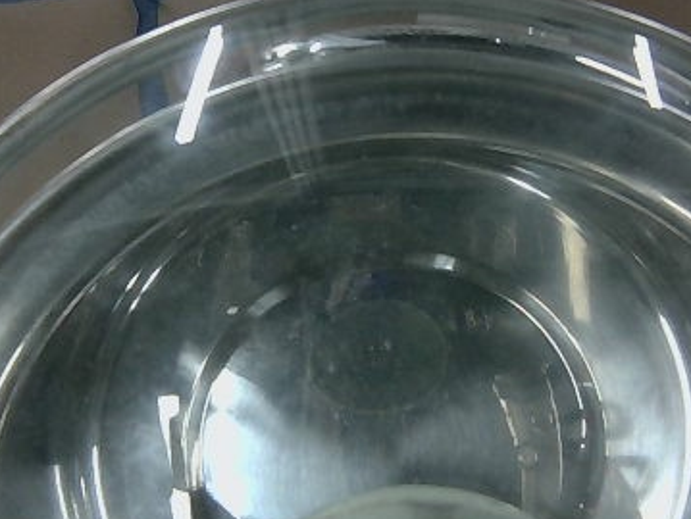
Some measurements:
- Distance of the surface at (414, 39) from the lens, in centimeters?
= 18.1
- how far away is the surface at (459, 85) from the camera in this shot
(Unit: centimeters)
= 18.6
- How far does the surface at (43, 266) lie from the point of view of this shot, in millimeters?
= 191
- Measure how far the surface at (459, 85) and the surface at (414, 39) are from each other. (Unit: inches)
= 0.5
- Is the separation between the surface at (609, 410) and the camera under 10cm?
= No
